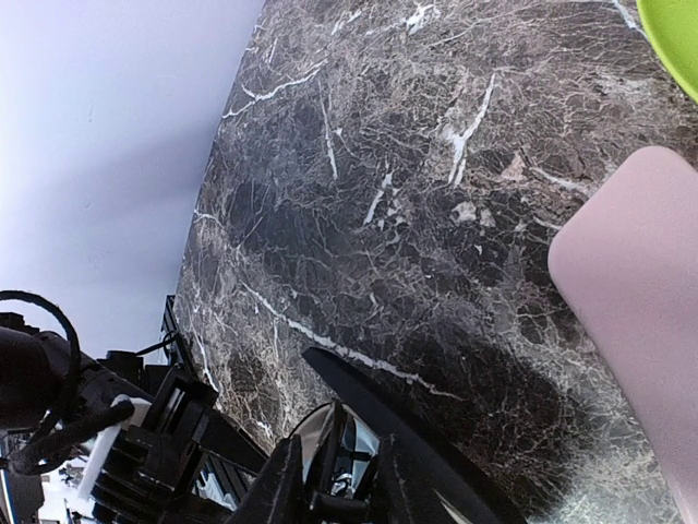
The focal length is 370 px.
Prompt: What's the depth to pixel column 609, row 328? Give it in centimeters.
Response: Approx. 10.4cm.

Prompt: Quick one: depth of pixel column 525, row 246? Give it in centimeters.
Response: Approx. 16.3cm.

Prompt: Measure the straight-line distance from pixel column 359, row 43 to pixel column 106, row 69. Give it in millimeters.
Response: Approx. 441mm.

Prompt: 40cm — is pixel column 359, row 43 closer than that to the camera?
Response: Yes.

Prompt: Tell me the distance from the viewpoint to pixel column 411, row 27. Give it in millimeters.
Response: Approx. 237mm.

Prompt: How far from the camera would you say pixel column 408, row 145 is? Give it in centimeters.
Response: Approx. 23.0cm.

